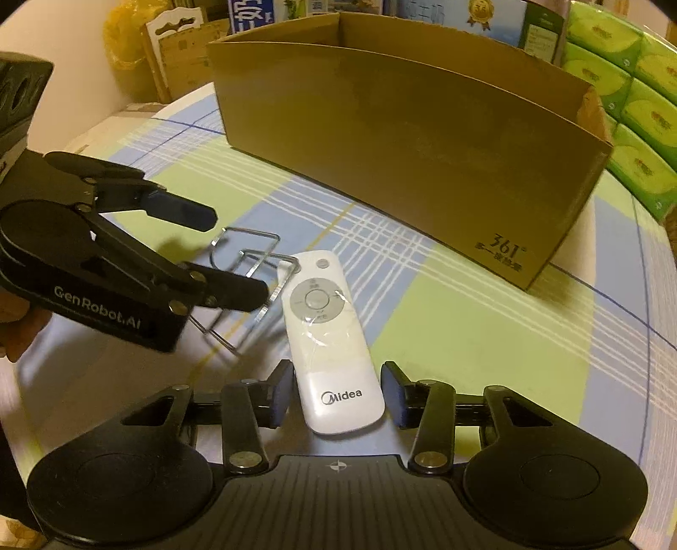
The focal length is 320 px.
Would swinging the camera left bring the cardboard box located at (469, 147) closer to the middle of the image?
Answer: No
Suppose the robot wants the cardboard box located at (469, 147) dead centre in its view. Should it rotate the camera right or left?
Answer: Right
